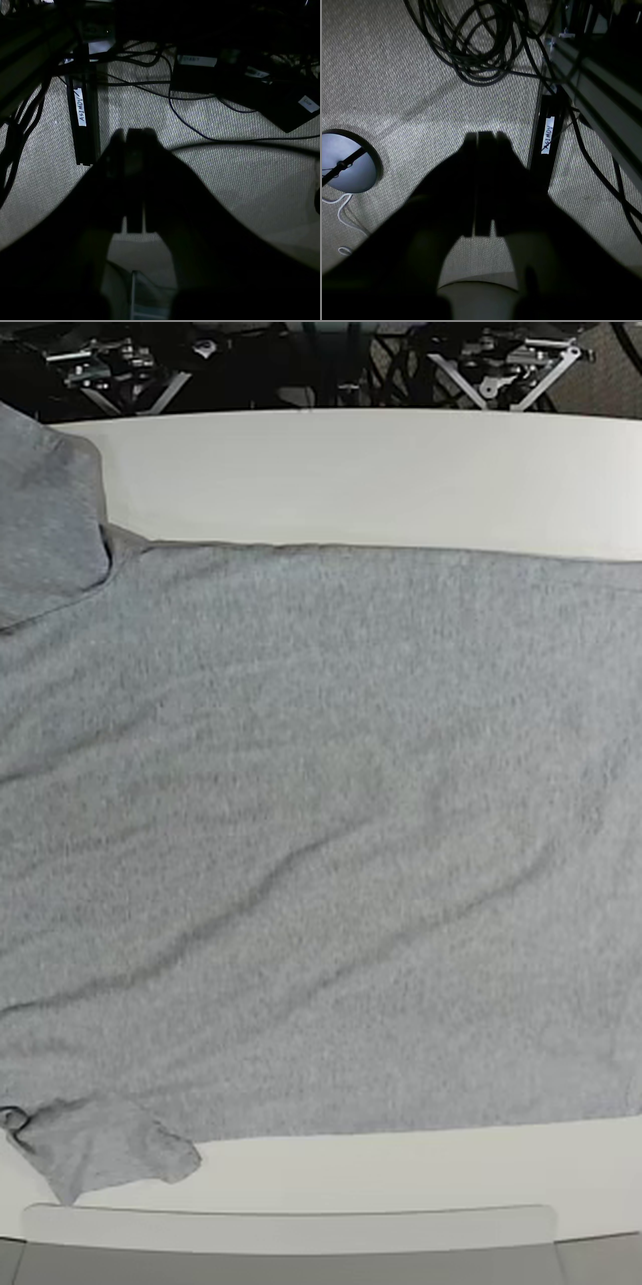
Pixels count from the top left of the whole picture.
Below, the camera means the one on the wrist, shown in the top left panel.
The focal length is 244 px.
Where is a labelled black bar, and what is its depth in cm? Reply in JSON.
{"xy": [82, 119], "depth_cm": 61.3}
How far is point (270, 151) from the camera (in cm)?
70.9
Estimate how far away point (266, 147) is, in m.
0.701
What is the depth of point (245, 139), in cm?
69.2
